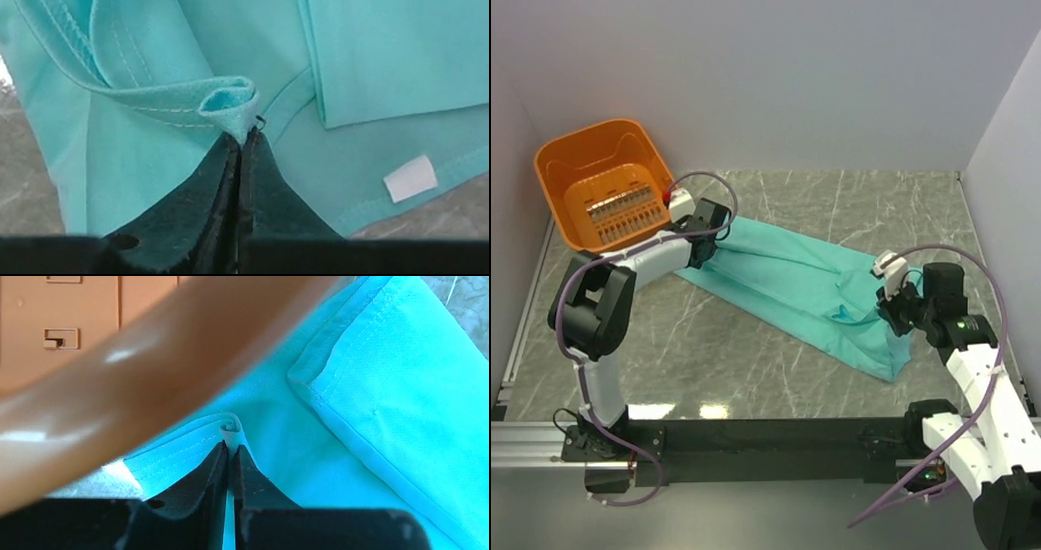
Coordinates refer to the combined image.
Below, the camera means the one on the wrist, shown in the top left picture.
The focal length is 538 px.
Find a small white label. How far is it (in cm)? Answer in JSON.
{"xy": [410, 179], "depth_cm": 26.9}
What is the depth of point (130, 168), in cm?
18.7
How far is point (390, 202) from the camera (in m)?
0.272
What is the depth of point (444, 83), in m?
0.269
